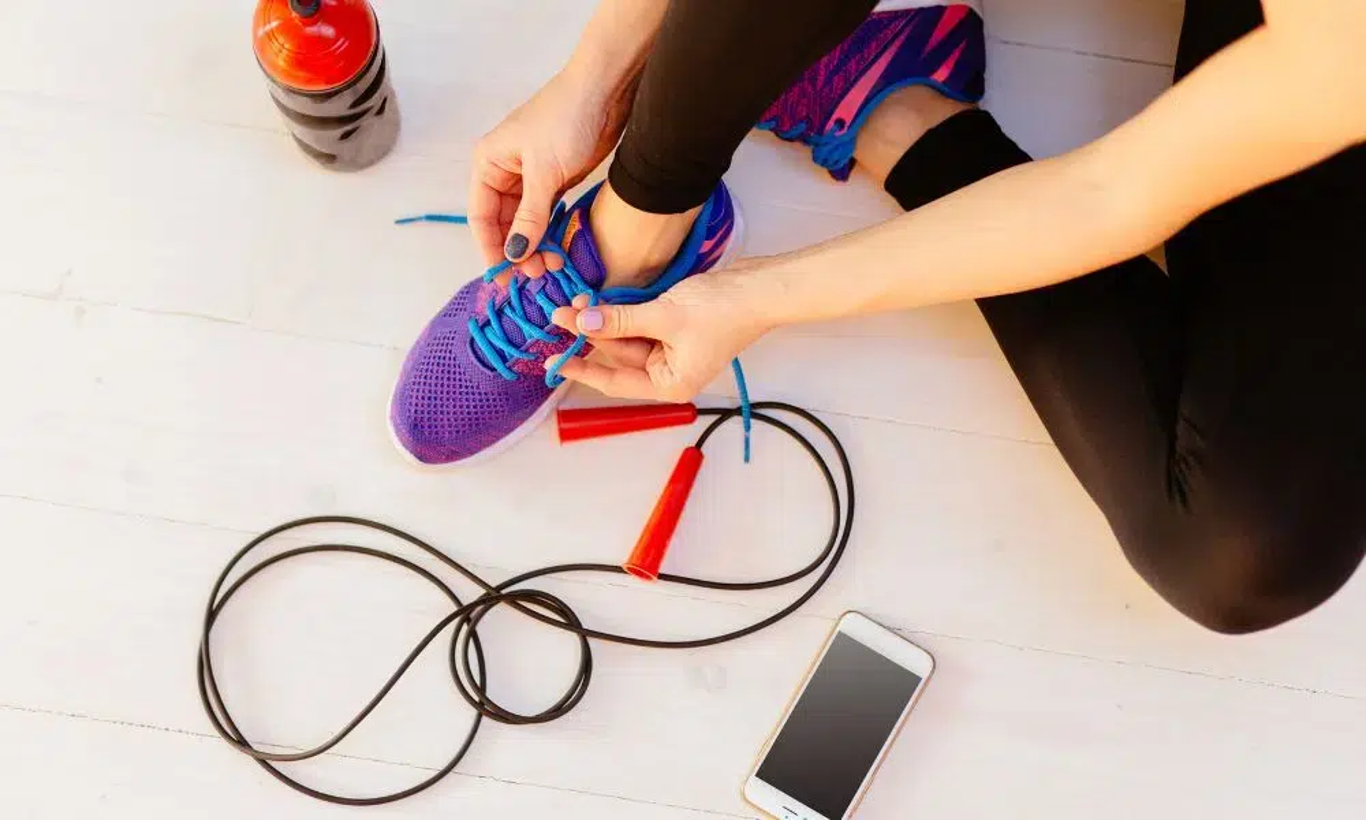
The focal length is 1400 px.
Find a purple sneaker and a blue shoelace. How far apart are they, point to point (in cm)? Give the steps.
Purple sneaker: at (518, 335), depth ≈ 87.0 cm
Blue shoelace: at (549, 332), depth ≈ 85.5 cm
Gap across the image ≈ 2.1 cm
Depth gap = 87.0 − 85.5 = 1.5 cm
Distance = √(gap across the image² + depth gap²) = √(2.1² + 1.5²) = 2.6 cm
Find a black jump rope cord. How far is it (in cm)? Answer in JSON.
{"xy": [518, 599], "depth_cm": 89.7}
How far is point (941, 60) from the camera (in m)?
0.942
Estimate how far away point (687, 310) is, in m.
0.814
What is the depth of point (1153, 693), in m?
0.921
